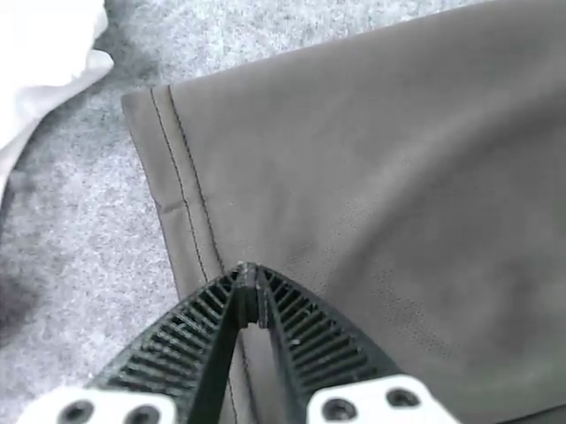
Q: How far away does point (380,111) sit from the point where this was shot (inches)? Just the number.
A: 6.0
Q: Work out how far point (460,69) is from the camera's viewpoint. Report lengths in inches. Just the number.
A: 6.0
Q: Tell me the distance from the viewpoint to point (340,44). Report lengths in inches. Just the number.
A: 6.3
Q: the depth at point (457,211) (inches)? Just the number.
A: 5.8
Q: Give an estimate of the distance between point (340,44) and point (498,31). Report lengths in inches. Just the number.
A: 2.4
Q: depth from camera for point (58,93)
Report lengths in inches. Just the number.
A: 5.9
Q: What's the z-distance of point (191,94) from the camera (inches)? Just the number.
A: 6.2
